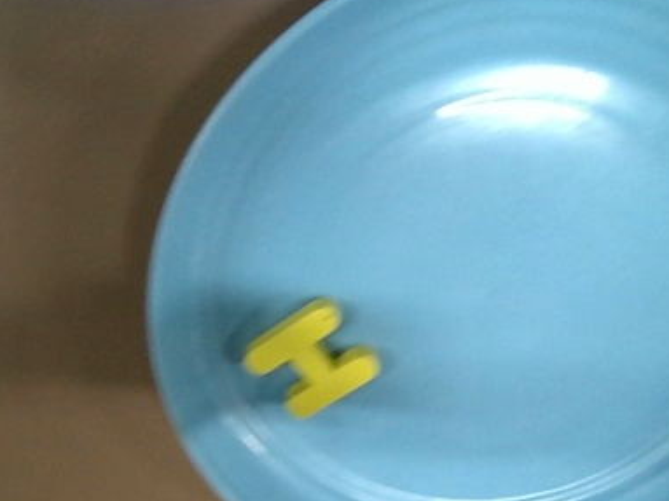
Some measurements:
What's the distance to pixel [358, 60] from the camera position?
17.4 centimetres
Is a light-blue round plate visible? True or false?
true
